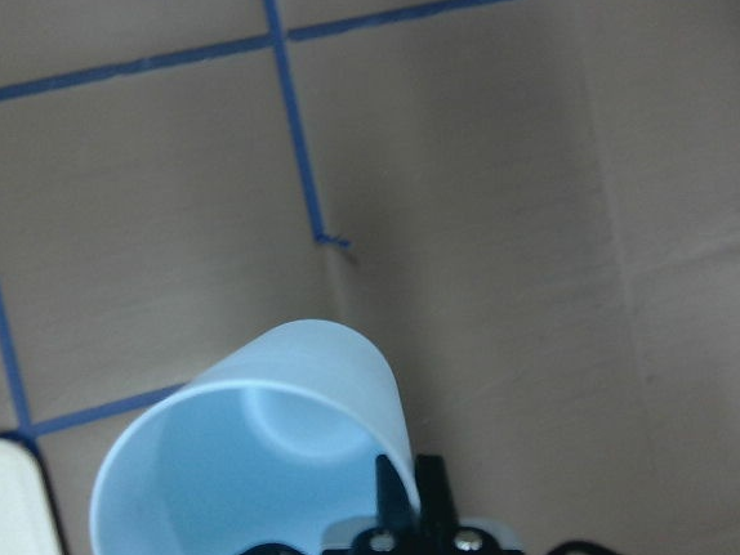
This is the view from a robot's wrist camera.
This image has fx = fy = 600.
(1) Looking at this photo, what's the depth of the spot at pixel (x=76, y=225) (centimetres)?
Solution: 44.0 cm
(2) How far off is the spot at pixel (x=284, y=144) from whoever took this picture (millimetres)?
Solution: 459 mm
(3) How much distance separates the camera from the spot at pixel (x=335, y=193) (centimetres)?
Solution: 46.4 cm
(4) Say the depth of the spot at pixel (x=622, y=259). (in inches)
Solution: 19.6 in
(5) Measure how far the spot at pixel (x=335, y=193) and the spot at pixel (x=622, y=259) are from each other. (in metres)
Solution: 0.244 m
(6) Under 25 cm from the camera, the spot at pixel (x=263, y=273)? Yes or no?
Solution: no
